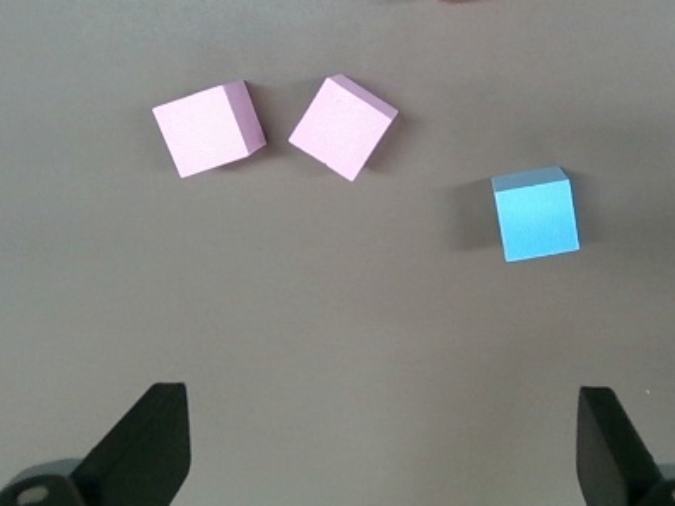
Question: Which side of the purple block at (211,129), right or left as the camera sees it, would you poke so that it slides farther from the blue block at (534,202)?
a: left b: right
Answer: b: right

Question: Looking from the camera, should the label 'the blue block at (534,202) is on the left of the purple block at (211,129)' be rejected?
a: yes b: no
Answer: a: yes

